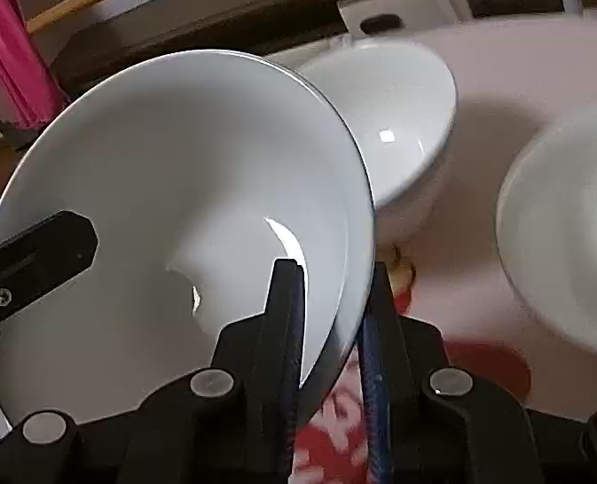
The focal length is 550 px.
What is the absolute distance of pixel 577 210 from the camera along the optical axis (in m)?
0.207

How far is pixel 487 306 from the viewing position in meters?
0.246

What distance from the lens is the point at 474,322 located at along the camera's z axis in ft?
0.806

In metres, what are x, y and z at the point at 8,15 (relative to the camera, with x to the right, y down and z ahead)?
(-0.911, -0.652, 1.416)

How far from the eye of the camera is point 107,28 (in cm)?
169.1

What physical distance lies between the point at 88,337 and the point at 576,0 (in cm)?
126.8

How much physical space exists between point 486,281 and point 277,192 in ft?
0.479

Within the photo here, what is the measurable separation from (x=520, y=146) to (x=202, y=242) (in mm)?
200

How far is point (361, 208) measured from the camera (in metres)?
0.108

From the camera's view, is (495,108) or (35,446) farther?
(495,108)

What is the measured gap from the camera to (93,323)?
161 millimetres

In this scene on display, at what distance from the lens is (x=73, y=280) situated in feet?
0.530

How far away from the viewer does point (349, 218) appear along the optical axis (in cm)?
11.1

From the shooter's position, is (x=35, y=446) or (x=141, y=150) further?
(x=141, y=150)

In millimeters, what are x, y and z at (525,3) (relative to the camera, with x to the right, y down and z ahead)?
(637, -646, 1327)

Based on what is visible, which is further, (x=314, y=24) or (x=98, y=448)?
(x=314, y=24)

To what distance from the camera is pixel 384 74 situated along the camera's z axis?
10.83 inches

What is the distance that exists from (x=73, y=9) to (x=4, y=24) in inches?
10.93

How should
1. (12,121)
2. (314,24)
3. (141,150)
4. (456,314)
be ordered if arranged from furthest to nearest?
(12,121) > (314,24) > (456,314) > (141,150)

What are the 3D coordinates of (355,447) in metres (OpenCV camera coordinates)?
(0.025, 0.095, 0.240)

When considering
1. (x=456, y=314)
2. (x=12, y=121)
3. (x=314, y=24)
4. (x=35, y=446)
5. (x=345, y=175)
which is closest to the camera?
(x=35, y=446)

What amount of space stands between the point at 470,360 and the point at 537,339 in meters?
0.031

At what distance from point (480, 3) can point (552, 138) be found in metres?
1.267
